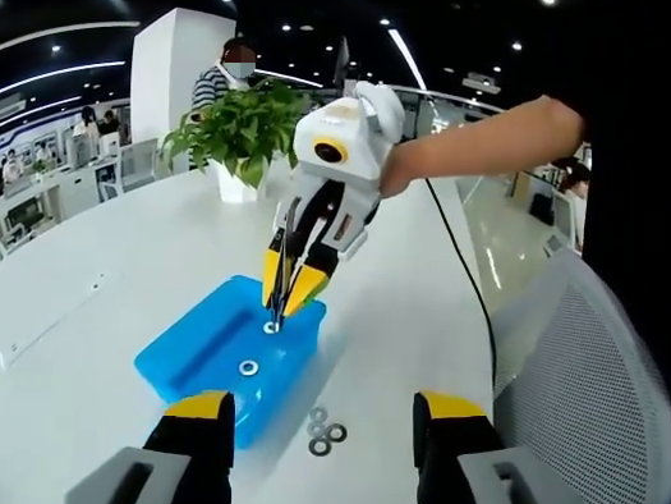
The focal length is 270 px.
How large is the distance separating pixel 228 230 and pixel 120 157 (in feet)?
7.100

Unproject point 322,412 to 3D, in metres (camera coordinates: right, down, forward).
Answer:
(-0.010, 0.146, 0.215)

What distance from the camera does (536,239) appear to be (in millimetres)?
3053

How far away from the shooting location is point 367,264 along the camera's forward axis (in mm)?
464

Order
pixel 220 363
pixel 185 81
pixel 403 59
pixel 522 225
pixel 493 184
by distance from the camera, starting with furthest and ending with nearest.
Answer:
1. pixel 493 184
2. pixel 403 59
3. pixel 522 225
4. pixel 185 81
5. pixel 220 363

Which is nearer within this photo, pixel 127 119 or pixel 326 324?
pixel 326 324

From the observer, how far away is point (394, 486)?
5.96 inches

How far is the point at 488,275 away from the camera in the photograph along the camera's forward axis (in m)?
2.059

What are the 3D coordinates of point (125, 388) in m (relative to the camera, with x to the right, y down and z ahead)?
(-0.219, 0.138, 0.191)

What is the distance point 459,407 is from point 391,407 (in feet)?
0.551

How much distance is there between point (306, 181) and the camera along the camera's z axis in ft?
0.805

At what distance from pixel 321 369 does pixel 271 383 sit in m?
0.081

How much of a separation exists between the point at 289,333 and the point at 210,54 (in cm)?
368.9

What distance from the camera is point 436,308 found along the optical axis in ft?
1.207

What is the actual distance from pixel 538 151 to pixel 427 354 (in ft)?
0.905

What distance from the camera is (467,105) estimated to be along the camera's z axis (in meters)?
4.832

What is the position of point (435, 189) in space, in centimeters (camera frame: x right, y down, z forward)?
(42.3, -26.7, 107.4)

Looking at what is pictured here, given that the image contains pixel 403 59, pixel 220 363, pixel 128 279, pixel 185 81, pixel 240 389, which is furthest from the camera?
pixel 403 59

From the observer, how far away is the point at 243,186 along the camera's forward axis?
686mm

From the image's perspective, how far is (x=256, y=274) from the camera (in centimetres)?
40.6

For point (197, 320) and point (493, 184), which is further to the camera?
point (493, 184)

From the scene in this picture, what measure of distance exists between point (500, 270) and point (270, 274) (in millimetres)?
2499

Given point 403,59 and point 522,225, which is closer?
point 522,225
